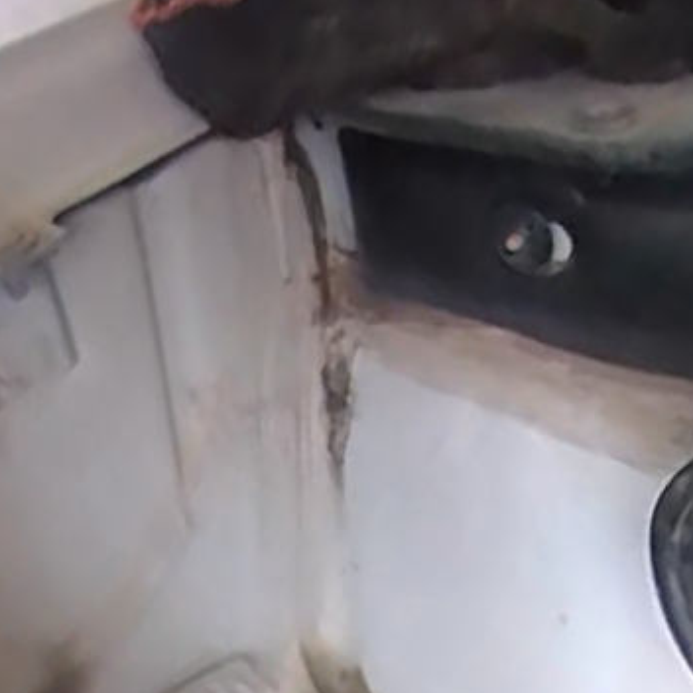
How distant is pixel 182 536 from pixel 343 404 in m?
0.076

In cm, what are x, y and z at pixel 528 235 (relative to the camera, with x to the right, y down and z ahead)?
(5.6, -3.4, 39.3)

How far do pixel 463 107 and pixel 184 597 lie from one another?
19.5 centimetres

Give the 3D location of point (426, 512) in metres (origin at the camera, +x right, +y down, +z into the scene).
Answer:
(0.028, 0.059, 0.446)

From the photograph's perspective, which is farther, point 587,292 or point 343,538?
point 343,538

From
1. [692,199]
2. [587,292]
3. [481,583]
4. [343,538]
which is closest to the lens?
[692,199]

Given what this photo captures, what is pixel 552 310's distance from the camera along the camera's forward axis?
1.328ft

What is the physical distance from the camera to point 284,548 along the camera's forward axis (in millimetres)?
470

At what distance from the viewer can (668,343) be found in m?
0.386

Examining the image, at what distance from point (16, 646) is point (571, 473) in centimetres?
18.6

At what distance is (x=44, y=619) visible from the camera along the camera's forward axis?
1.325 ft

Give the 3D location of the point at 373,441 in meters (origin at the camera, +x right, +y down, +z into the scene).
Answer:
(0.010, 0.035, 0.457)

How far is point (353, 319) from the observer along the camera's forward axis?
456 mm

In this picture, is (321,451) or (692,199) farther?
(321,451)

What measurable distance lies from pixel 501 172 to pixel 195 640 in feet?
0.646

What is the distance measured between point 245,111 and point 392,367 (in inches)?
4.11

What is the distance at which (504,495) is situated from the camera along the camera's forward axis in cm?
41.6

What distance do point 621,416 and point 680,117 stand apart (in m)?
0.102

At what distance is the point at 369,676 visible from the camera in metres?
0.486

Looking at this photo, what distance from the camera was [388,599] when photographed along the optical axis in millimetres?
469

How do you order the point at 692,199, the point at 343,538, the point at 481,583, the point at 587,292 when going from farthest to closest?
the point at 343,538 > the point at 481,583 > the point at 587,292 > the point at 692,199

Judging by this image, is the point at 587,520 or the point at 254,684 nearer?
the point at 587,520

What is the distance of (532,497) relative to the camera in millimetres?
409
